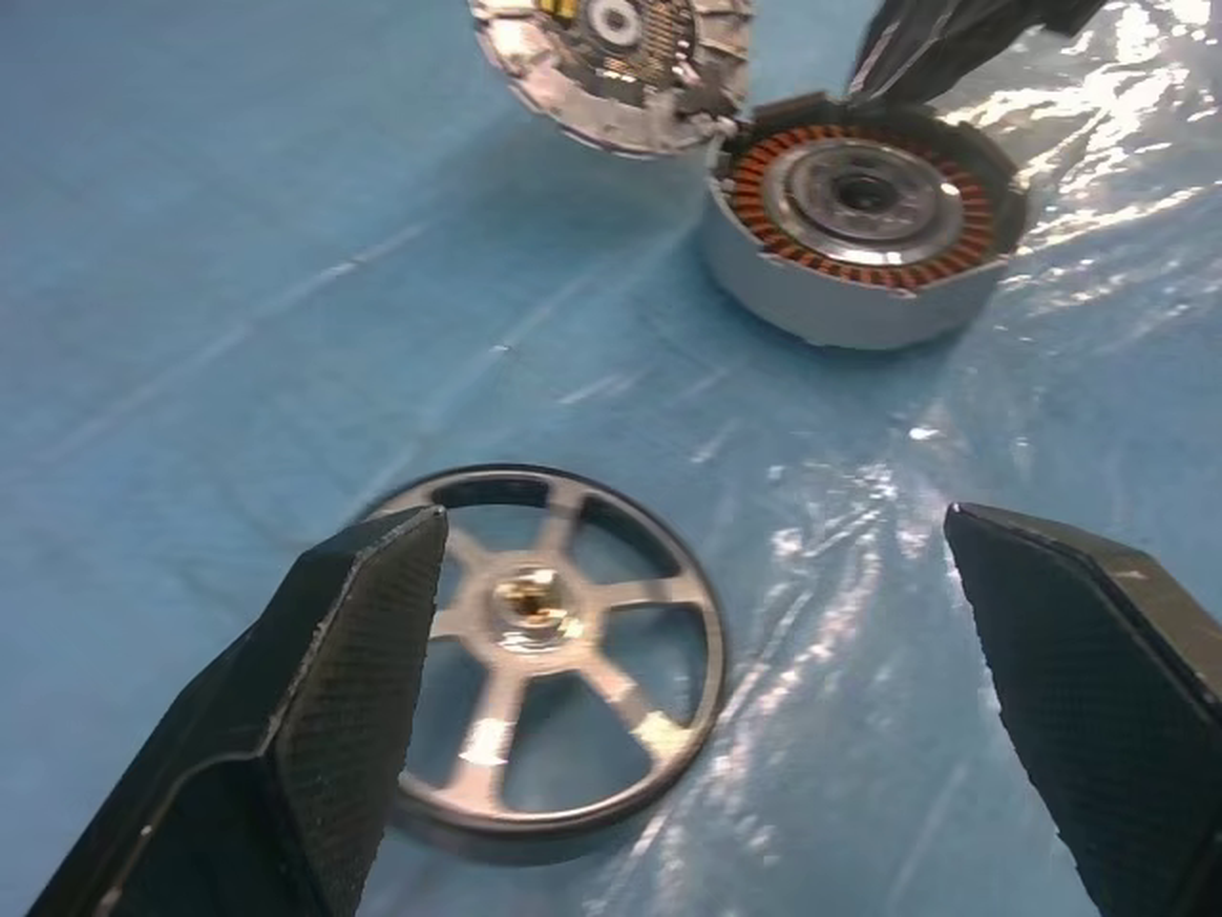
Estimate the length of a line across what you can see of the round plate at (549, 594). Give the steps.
True span ~ 8.0 cm
Edge pixels: (537, 466), (573, 831)
Apparent span = sqrt((573 - 537)**2 + (831 - 466)**2) = 367 px
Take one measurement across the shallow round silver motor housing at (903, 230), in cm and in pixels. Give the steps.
True span ~ 8.5 cm
Edge pixels: (709, 205), (1015, 245)
Apparent span = sqrt((1015 - 709)**2 + (245 - 205)**2) = 309 px
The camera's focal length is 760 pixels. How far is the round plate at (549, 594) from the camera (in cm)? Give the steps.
Depth = focal length * true span / apparent span = 760 * 8.0 / 367 = 16.6 cm
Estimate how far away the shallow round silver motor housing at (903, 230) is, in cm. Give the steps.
Depth = focal length * true span / apparent span = 760 * 8.5 / 309 = 20.9 cm
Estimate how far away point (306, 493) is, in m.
0.196
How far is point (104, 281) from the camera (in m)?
0.240
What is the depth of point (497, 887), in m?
0.150
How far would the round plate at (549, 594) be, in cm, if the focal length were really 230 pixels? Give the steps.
Depth = focal length * true span / apparent span = 230 * 8.0 / 367 = 5.0 cm
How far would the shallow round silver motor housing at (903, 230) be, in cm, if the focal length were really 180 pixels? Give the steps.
Depth = focal length * true span / apparent span = 180 * 8.5 / 309 = 5.0 cm
